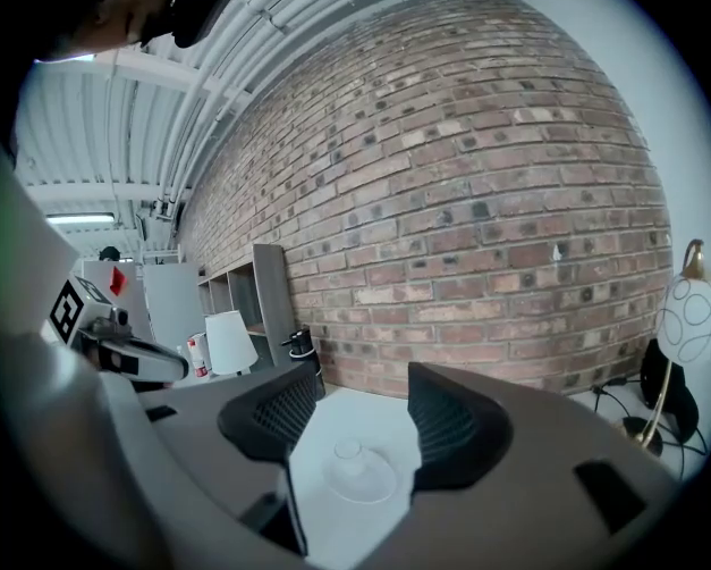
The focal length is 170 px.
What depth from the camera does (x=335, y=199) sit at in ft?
1.703

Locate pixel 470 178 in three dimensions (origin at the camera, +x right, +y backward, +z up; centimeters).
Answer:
(27.3, -32.1, 25.3)

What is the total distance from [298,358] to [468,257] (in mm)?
567

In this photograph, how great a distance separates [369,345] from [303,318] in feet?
0.960

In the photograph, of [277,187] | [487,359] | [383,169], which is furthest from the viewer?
[277,187]

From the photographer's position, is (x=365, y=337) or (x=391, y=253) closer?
(x=391, y=253)

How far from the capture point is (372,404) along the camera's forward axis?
491 mm

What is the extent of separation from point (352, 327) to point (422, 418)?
1.569 ft

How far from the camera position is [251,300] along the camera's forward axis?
765 millimetres

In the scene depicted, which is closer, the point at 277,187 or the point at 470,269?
the point at 470,269

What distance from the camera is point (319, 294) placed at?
23.73 inches

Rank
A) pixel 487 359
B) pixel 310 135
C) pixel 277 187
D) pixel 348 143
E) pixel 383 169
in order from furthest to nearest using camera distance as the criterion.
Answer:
pixel 277 187
pixel 310 135
pixel 348 143
pixel 383 169
pixel 487 359

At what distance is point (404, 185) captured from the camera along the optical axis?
40.4 cm

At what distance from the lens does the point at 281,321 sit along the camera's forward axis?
0.631 m

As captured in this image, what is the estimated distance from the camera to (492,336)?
0.346 m

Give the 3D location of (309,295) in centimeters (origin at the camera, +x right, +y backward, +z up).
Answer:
(-17.4, -63.0, -4.1)

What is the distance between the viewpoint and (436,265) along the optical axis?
1.301 feet

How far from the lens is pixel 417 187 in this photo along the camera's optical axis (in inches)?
15.29

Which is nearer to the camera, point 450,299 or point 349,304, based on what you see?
point 450,299

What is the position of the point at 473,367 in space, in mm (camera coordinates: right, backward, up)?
(310, -376, -220)

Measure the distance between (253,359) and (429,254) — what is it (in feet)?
2.004

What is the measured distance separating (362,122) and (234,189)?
3.028 ft

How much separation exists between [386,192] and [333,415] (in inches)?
26.84
